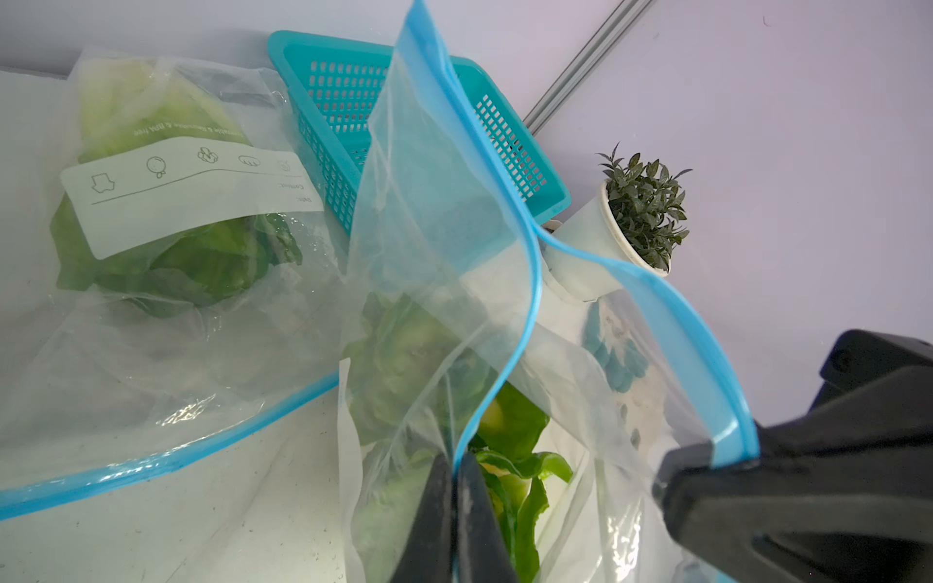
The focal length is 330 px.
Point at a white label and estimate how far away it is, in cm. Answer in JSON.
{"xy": [170, 187], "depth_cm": 19.9}
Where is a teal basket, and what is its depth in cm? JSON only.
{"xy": [332, 71], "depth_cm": 36.4}
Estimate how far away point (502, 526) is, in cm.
17.2
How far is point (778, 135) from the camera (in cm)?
47.0
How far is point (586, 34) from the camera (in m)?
0.569
